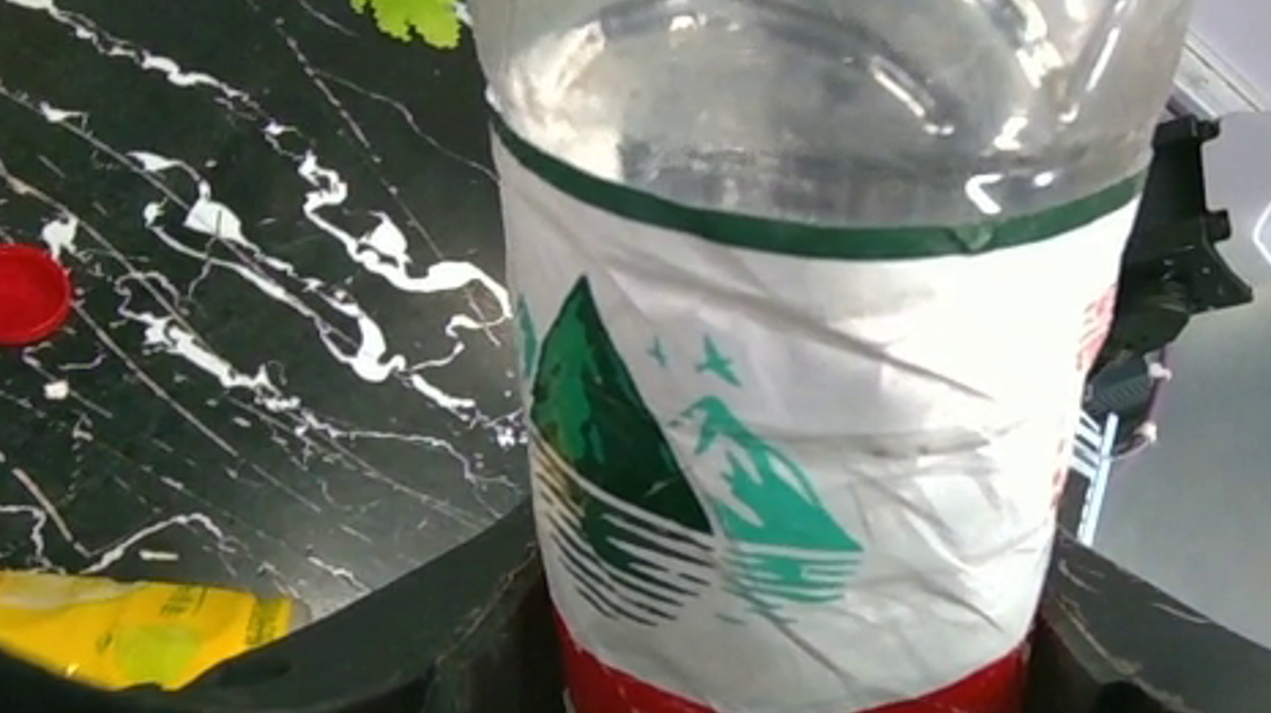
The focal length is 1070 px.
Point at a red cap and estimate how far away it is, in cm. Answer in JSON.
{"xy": [9, 290], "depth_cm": 35.0}
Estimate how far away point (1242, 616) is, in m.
0.61
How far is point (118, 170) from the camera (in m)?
0.38
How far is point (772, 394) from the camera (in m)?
0.07
